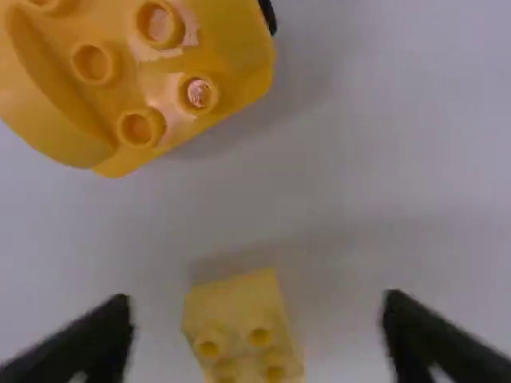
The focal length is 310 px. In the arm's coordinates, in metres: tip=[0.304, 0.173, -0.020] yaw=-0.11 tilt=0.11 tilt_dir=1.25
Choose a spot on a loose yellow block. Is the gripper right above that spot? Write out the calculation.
Loose yellow block: pixel (239, 307)
Going straight down, the gripper lands at: (258, 309)
Gap right in the image ≈ -0.006 m
Gap up in the image ≈ 0.000 m
Image right, in the arm's axes = (cos(yaw), sin(yaw)) = (cos(-0.11), sin(-0.11)) = (0.994, -0.110)
Image up, in the arm's axes = (-sin(yaw), cos(yaw)) = (0.110, 0.994)
Move = gap right × image right + gap up × image up = -0.006 × (0.994, -0.110) + 0.000 × (0.110, 0.994) = (-0.006, 0.001) m
New position = tip + move = (0.304, 0.173) + (-0.006, 0.001) = (0.298, 0.174) m
Distance to move = √((-0.006)² + 0.001²) = 0.006 m
Lined up (within 0.02 m)? 0.006 < 0.02, so yes
